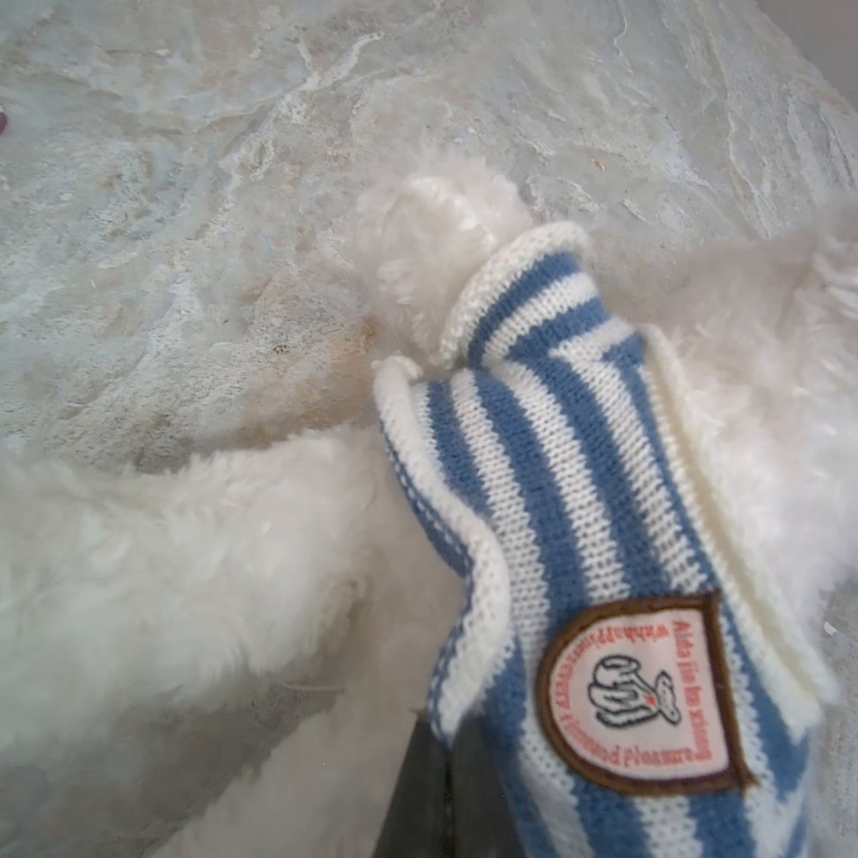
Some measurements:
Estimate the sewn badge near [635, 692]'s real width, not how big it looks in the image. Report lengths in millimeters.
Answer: 33 millimeters or so.
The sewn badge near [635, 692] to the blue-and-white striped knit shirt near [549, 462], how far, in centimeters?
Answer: Looks like 4.2 centimeters.
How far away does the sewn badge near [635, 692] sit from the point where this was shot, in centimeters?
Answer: 8.3 centimeters or so.
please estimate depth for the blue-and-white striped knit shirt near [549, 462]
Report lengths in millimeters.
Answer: The camera is 100 millimeters from the blue-and-white striped knit shirt near [549, 462].
